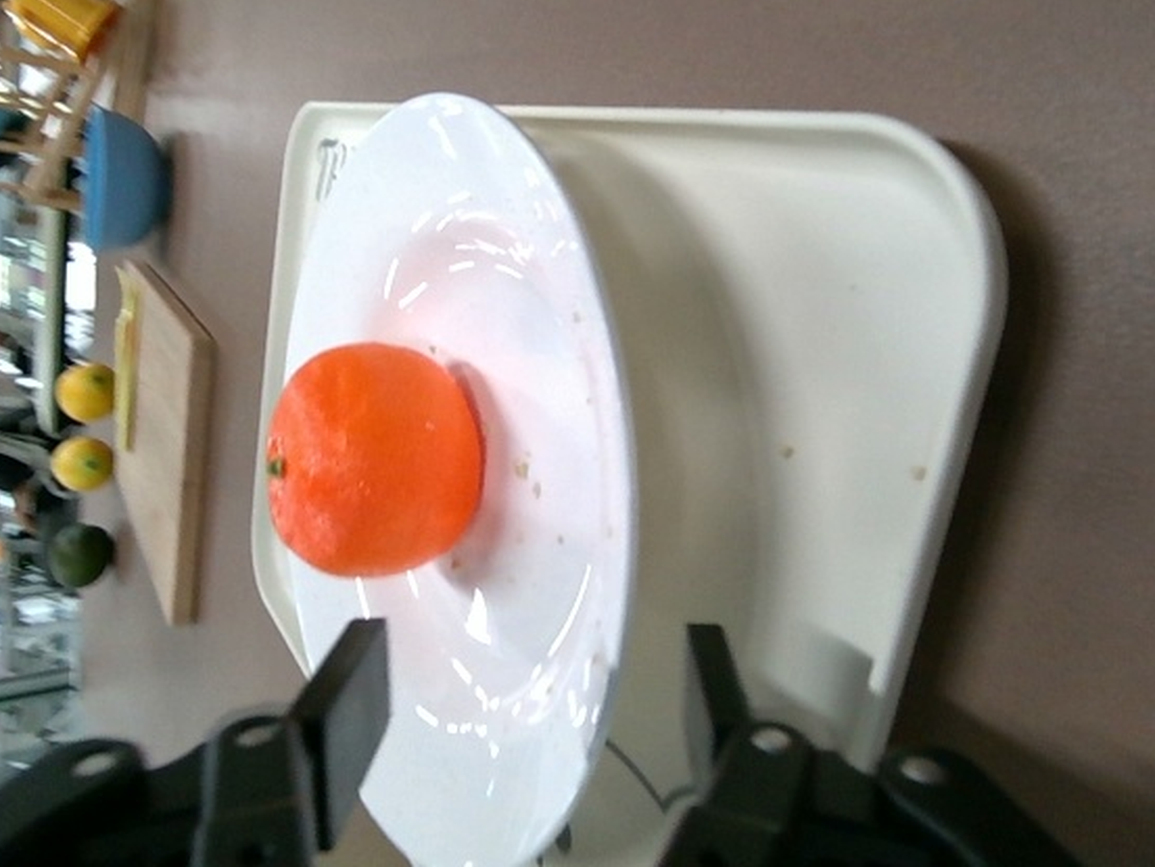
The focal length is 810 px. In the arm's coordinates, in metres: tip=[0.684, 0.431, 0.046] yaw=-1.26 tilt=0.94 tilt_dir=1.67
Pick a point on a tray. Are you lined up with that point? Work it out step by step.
Tray: pixel (817, 326)
Spot straight below the gripper: (583, 652)
Gap right in the picture ≈ 0.036 m
Gap up in the picture ≈ 0.067 m
Picture right, in the arm's axes = (cos(yaw), sin(yaw)) = (cos(-1.26), sin(-1.26)) = (0.306, -0.952)
Picture up, in the arm's axes = (-sin(yaw), cos(yaw)) = (0.952, 0.306)
Move = gap right · picture right + gap up · picture up = 0.036 · (0.306, -0.952) + 0.067 · (0.952, 0.306) = (0.075, -0.014) m
Target = tip + move = (0.684, 0.431) + (0.075, -0.014) = (0.759, 0.417) m
Distance to move = √(0.075² + (-0.014)²) = 0.076 m
Lined up (within 0.02 m)? 0.076 ≥ 0.02, so no
